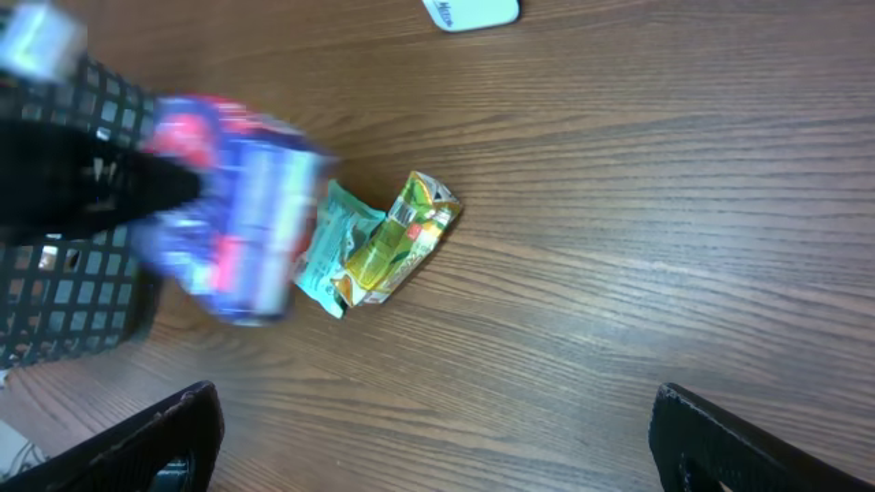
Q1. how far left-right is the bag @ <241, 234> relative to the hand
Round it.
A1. Estimate: 12 cm left.

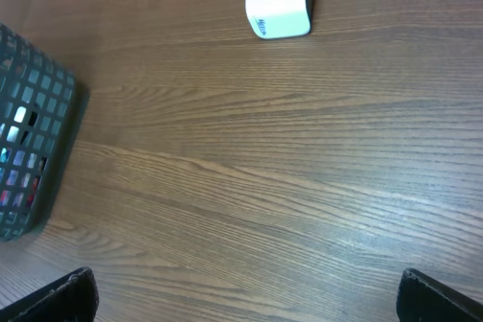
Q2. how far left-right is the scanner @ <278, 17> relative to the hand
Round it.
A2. Estimate: 4 cm right.

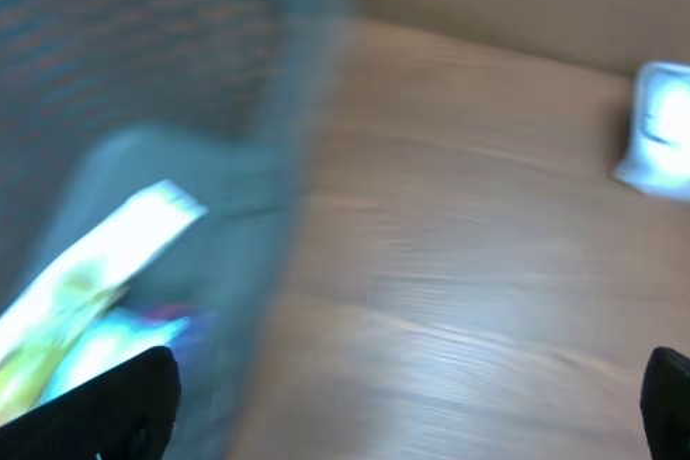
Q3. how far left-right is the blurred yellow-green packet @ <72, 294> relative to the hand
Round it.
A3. Estimate: 29 cm left.

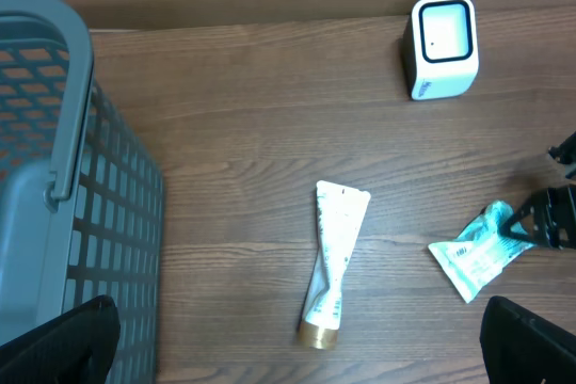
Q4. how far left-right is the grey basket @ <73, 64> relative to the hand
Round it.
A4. Estimate: 16 cm left.

